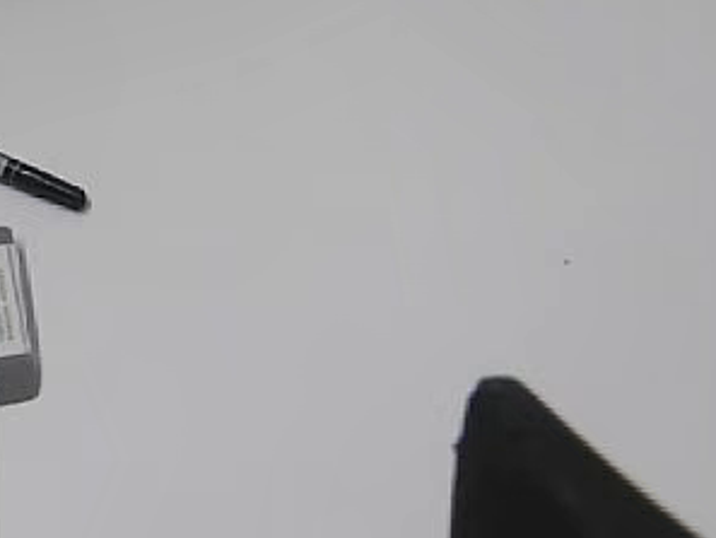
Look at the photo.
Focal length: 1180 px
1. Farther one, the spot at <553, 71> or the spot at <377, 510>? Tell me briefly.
I think the spot at <553, 71>.
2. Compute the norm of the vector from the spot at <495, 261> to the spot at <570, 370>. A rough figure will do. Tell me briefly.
About 0.05 m.
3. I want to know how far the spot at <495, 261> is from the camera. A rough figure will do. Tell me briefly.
0.42 m.
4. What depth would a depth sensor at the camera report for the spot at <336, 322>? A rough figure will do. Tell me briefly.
About 0.40 m from the camera.
